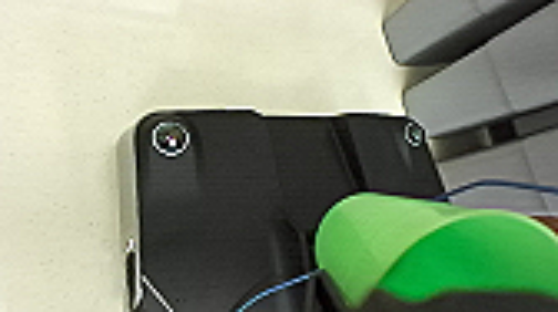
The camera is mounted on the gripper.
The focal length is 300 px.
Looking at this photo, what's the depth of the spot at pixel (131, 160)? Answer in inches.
That's 18.1 inches.

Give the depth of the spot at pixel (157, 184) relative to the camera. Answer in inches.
17.8 inches or so.

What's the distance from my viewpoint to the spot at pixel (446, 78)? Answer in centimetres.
Estimated at 97.9 centimetres.

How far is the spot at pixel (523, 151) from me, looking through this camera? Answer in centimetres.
Estimated at 85.2 centimetres.

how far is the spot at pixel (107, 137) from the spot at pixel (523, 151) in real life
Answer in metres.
The distance is about 1.102 metres.

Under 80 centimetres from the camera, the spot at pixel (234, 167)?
yes

